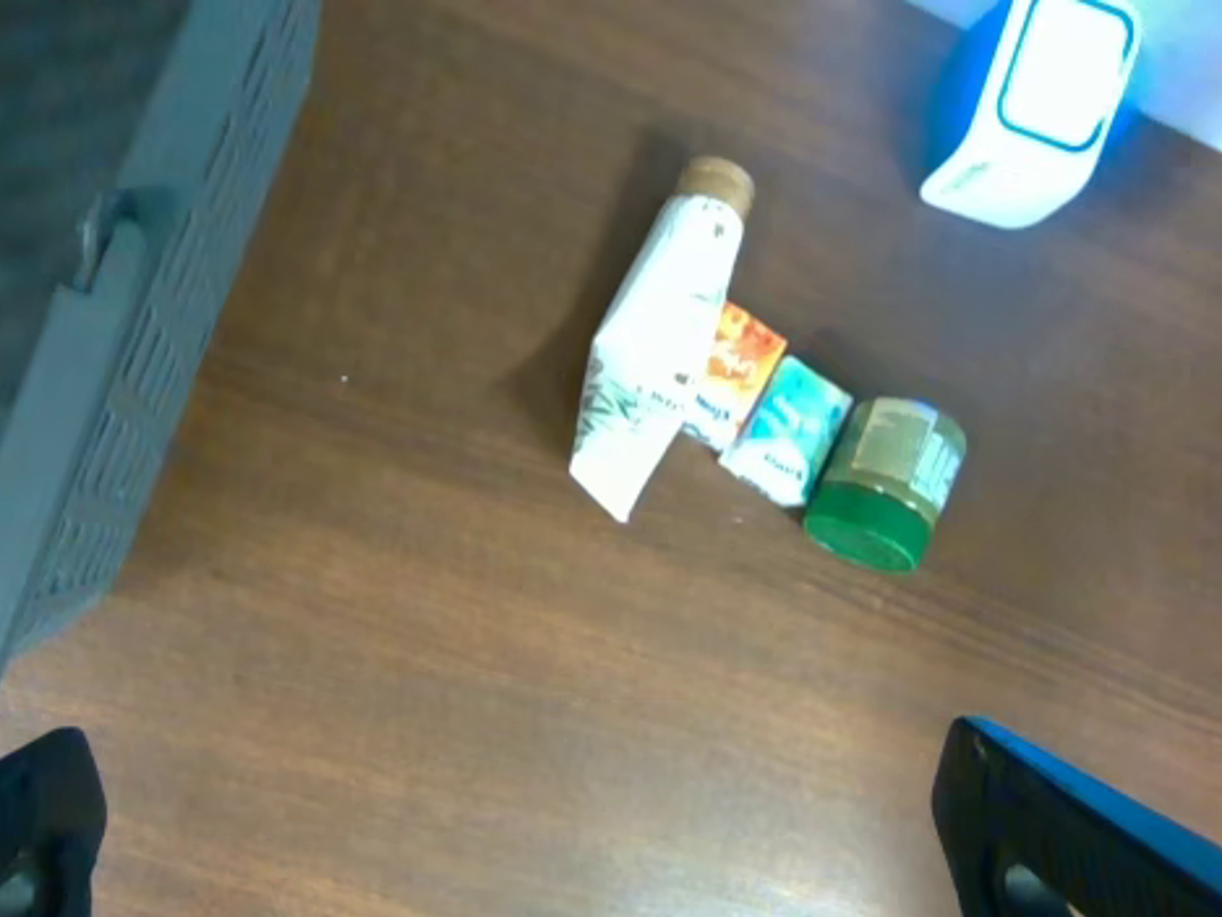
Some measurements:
### Is pulling the green packet at (774, 458) to the right in the photo a way to move it away from the white barcode scanner?
No

### If a gradient fades the image to black at its top edge, which of the green packet at (774, 458) or the white barcode scanner would be dimmed more?
The white barcode scanner

### If you scatter-plot the objects' pixel coordinates on matplotlib's default y-up axes without inverting them, which of the green packet at (774, 458) or the white barcode scanner is plotted lower?
The white barcode scanner

### Which side of the image centre has room free of the white barcode scanner, right or left?
Left

